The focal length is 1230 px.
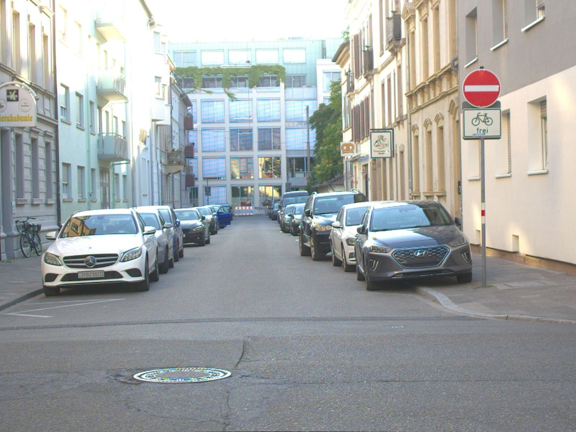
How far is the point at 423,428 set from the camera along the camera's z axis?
778 cm

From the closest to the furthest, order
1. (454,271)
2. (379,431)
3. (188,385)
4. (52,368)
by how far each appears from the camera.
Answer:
(379,431), (188,385), (52,368), (454,271)

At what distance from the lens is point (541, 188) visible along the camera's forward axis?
76.2 feet

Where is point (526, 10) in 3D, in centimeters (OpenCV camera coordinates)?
(467, -400, 2416)

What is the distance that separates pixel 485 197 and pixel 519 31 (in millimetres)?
4540

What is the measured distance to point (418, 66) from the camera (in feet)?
137

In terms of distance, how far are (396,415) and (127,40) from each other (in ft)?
165

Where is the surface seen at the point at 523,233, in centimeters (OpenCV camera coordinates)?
(477, 35, 2501)

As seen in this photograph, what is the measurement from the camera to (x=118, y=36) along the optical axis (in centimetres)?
5577

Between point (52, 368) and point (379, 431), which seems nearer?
point (379, 431)

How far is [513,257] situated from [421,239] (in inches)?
265

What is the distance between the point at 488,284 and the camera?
66.7 feet

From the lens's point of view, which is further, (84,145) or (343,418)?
(84,145)

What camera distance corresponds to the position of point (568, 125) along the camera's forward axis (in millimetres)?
21111

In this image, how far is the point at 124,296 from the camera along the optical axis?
67.2 ft

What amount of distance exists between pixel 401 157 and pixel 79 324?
33.8 meters

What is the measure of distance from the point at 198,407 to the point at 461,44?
83.8 feet

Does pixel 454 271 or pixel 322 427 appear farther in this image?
pixel 454 271

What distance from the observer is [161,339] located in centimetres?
1295

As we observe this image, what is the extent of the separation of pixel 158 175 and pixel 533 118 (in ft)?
165

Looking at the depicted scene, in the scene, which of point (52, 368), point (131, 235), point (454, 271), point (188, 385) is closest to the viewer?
point (188, 385)

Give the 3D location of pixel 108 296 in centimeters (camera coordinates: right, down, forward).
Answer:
(-301, 135, 2075)

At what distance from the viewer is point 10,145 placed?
103 ft
